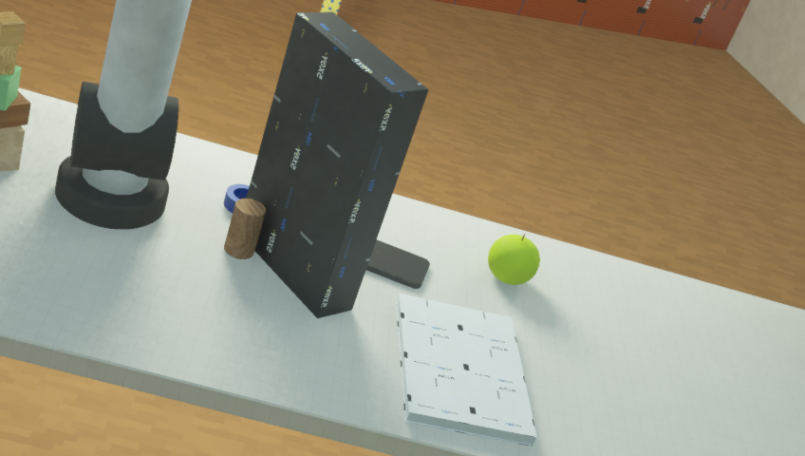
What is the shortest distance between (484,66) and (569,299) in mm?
2660

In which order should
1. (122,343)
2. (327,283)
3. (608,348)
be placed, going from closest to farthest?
(122,343)
(327,283)
(608,348)

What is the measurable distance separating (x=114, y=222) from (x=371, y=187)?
0.336 m

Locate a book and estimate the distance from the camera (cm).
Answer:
[462,370], 140.2 cm

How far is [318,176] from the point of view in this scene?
54.46 inches

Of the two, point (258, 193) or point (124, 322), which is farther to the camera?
point (258, 193)

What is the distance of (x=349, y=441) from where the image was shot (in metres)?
1.300

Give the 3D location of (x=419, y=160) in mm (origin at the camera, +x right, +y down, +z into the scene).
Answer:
(49, -199, 3473)

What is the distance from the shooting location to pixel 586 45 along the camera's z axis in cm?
470.7

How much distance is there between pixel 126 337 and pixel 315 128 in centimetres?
32.0

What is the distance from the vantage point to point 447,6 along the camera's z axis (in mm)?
4605

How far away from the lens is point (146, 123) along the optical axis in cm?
140.6

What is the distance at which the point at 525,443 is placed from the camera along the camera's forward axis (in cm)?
134.8

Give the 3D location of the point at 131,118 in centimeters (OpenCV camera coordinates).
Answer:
(-31.9, -12.9, 139.0)

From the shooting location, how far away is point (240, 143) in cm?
323.9

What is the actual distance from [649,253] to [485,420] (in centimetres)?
217.8

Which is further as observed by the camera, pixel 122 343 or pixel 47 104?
pixel 47 104

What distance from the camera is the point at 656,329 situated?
1640 mm

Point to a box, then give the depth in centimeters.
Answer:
(330, 159), 136.1 centimeters
